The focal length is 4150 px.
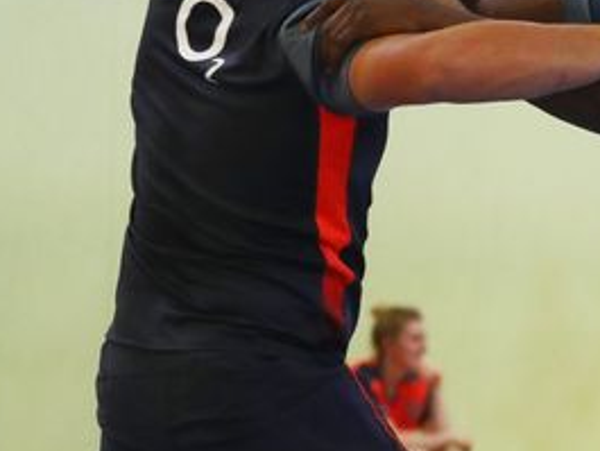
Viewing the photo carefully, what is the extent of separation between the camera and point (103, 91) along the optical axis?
60.9 ft

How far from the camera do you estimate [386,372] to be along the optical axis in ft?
62.5

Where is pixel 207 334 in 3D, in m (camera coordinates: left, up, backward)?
(0.16, -0.19, -7.11)

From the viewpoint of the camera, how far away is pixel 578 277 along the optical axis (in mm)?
21771

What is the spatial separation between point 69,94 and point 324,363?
36.9 feet

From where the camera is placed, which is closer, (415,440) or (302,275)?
(302,275)

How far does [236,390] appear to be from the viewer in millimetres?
7031

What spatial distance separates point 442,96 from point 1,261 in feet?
37.8

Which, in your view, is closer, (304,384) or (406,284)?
(304,384)

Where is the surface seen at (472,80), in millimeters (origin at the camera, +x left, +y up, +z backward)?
(-271, 228, -6536)

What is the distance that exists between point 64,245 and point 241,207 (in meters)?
11.3

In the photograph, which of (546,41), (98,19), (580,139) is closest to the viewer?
(546,41)

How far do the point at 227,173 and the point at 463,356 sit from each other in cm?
1373

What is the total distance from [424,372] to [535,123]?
2528mm

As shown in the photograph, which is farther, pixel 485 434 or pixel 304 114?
pixel 485 434

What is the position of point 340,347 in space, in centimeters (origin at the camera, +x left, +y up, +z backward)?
(-7, -22, -737)

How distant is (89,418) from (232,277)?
11.4 m

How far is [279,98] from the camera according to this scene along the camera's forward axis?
7.05 m

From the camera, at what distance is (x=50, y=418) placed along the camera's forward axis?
18296 millimetres

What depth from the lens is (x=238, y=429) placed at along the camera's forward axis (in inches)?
277

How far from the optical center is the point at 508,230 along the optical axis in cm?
2117

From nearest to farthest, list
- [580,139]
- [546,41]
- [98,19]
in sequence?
[546,41] < [98,19] < [580,139]

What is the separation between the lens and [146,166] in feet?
24.2
